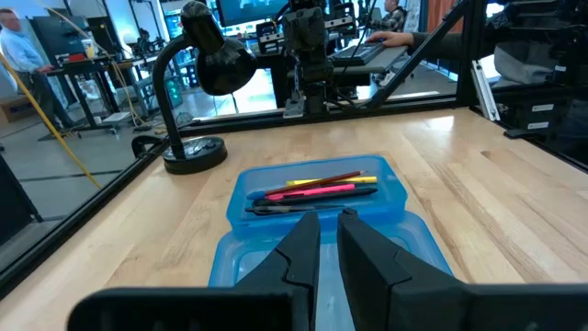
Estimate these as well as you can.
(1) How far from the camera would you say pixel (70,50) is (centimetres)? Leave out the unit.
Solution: 355.4
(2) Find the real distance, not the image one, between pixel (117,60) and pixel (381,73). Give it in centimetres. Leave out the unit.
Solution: 384.3
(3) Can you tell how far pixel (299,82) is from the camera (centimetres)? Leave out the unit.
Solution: 71.2
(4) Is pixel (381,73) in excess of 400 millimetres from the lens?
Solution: yes
